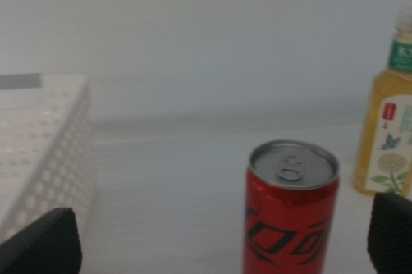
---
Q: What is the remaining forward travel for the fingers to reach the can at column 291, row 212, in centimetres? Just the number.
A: 8.0
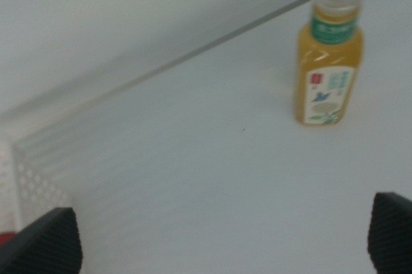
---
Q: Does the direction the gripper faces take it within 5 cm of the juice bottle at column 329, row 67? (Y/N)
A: N.
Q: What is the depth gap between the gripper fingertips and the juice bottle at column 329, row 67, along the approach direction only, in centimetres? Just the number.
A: 25.5
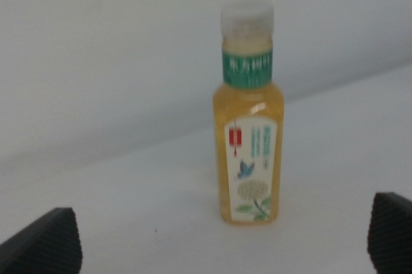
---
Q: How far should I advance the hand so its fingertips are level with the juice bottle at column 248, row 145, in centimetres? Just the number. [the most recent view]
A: 19.2
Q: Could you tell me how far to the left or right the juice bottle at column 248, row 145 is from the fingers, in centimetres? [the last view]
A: right by 3.1
